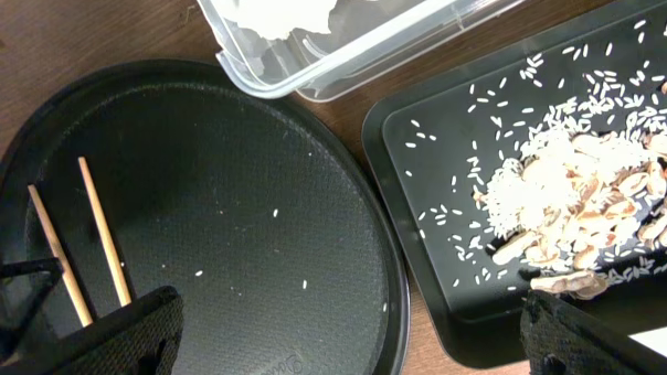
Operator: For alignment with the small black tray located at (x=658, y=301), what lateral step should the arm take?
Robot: 199 mm to the right
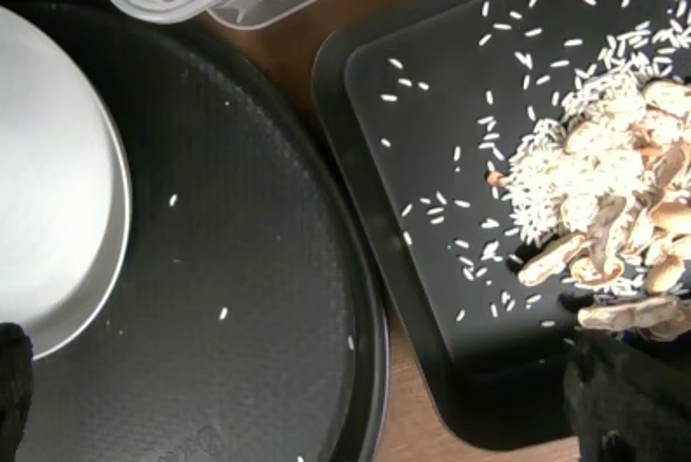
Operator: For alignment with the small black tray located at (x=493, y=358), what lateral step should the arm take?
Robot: 92 mm to the right
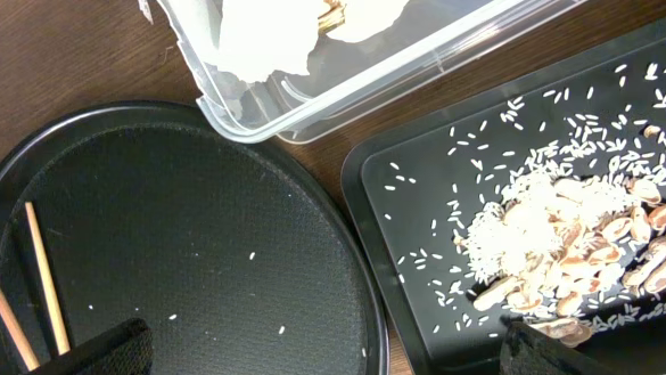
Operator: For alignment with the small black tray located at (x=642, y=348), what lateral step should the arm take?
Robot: 201 mm to the right
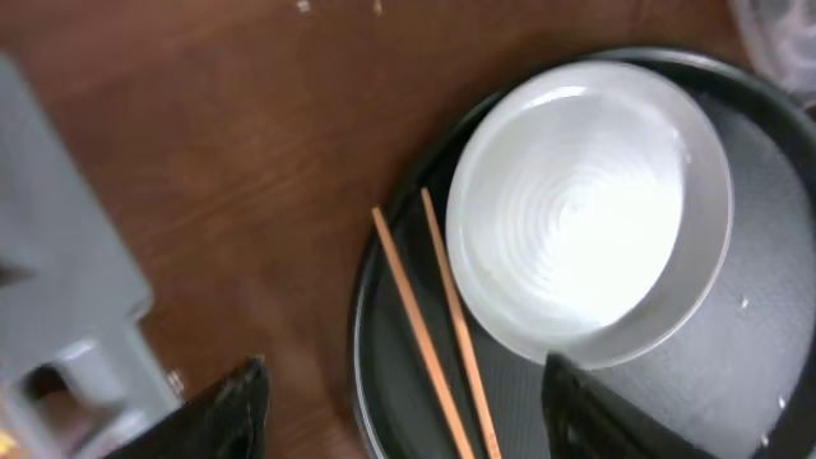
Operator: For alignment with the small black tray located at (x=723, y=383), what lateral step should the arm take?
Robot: 236 mm to the right
